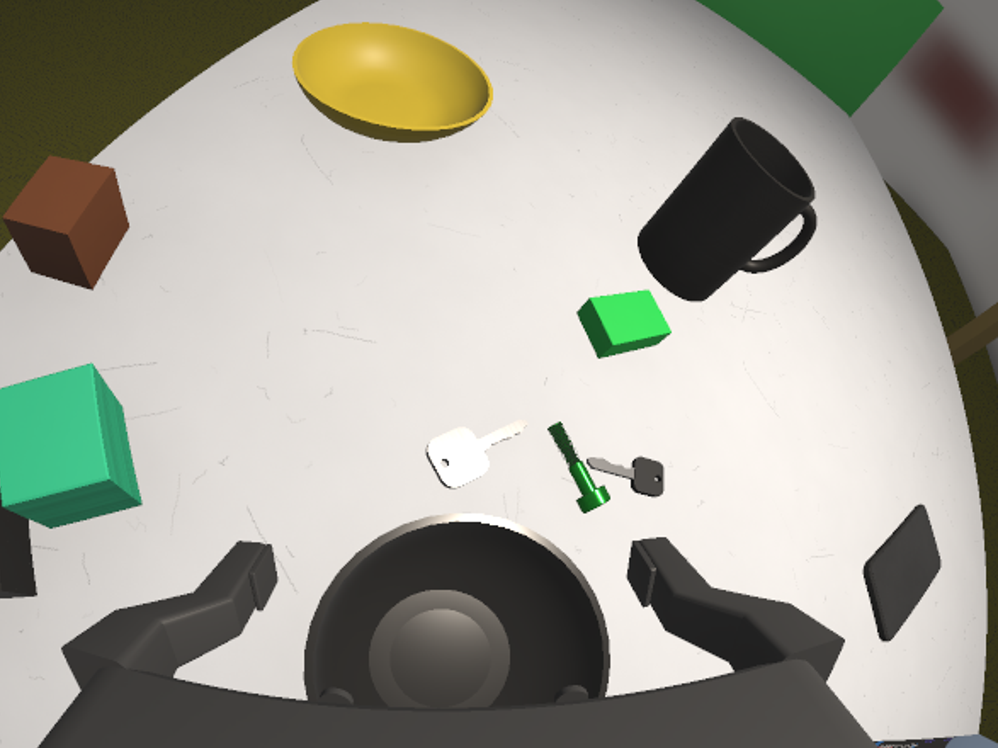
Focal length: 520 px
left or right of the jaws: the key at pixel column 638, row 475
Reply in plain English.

Easy: right.

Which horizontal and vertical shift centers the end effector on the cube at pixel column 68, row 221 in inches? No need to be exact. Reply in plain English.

Roughly 7 in left and 4 in up.

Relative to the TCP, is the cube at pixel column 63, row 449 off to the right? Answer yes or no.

No

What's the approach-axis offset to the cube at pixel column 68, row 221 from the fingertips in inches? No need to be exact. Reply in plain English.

3 in ahead.

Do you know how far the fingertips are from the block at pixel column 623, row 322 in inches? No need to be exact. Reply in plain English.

My estimate: 8 in.

